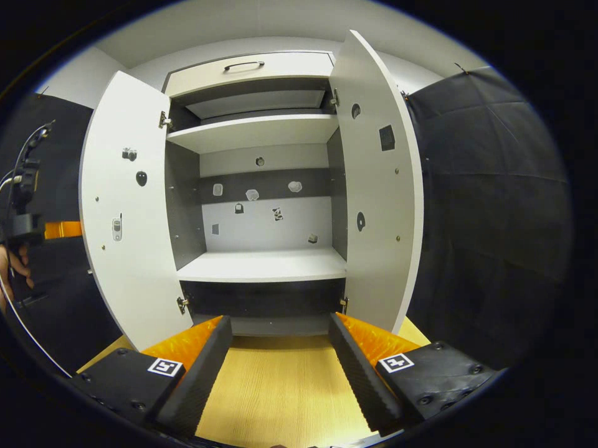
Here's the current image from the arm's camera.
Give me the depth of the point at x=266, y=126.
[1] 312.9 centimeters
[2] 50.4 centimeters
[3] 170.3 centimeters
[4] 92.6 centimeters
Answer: 2
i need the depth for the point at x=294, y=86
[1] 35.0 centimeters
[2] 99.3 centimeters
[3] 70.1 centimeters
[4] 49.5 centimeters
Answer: 4
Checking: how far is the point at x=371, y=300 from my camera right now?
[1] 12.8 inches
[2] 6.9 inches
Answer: 1
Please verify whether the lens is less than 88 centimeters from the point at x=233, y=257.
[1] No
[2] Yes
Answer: 2
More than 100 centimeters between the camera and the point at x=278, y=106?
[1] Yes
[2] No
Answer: 2
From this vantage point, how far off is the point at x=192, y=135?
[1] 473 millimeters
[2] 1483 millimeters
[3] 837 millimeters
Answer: 1
